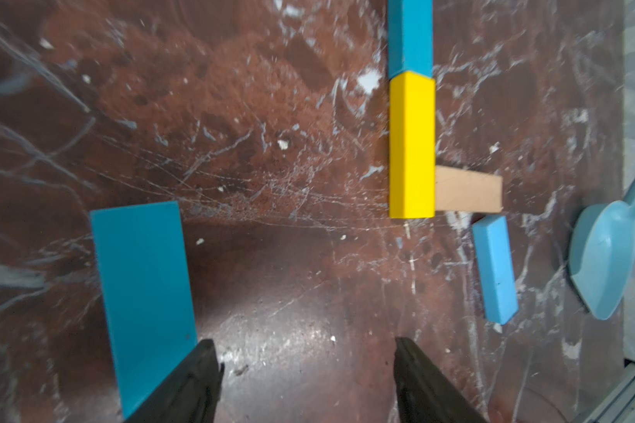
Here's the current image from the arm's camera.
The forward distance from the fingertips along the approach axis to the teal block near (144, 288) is 15 mm.
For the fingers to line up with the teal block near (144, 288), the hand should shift 63 mm left.
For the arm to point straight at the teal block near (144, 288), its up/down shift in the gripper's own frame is 15 mm up.
